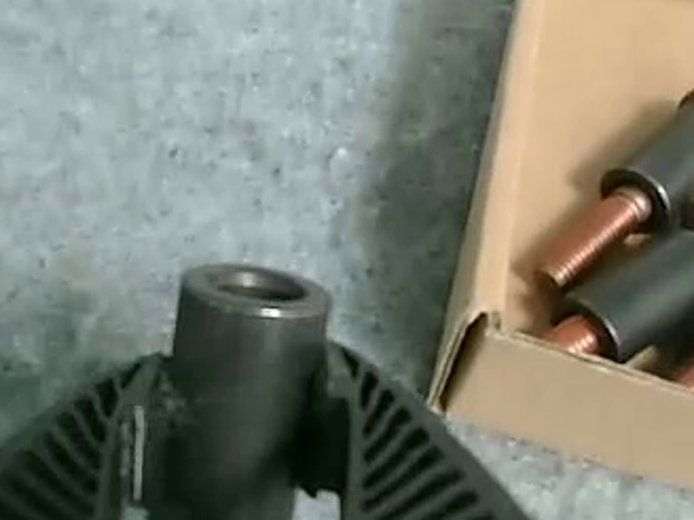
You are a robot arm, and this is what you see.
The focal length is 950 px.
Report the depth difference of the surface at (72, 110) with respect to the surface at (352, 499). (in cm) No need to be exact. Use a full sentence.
Depth-wise, the surface at (72, 110) exceeds the surface at (352, 499) by 13 cm.
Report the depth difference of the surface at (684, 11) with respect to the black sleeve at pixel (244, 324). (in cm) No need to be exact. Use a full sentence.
Depth-wise, the surface at (684, 11) exceeds the black sleeve at pixel (244, 324) by 16 cm.
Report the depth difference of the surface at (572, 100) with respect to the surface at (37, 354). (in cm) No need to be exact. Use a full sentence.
Depth-wise, the surface at (572, 100) exceeds the surface at (37, 354) by 6 cm.
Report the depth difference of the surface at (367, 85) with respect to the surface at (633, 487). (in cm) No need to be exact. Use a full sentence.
Depth-wise, the surface at (367, 85) exceeds the surface at (633, 487) by 5 cm.
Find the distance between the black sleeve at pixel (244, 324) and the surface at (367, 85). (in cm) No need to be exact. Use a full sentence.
As the crow flies, the black sleeve at pixel (244, 324) to the surface at (367, 85) is 14 cm.
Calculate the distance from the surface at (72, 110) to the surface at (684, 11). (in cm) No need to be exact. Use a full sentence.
Taking depth into account, the surface at (72, 110) and the surface at (684, 11) are 17 cm apart.
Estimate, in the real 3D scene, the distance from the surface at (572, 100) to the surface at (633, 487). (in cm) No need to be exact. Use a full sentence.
The surface at (572, 100) and the surface at (633, 487) sit about 10 cm from each other.
